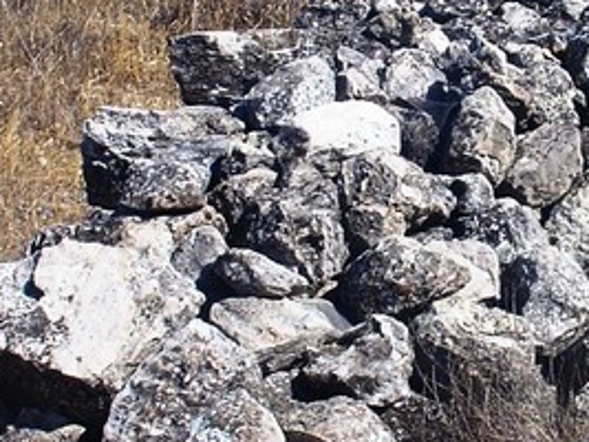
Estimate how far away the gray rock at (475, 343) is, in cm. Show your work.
Edge pixels: (413, 343), (535, 343)
Actual size: about 37.5 cm
Size in the image = 535 - 413 = 122 px
Focal length: about 1290 px
Depth = focal length * actual size / size in the image = 1290 * 37.5 / 122 = 396.5 cm
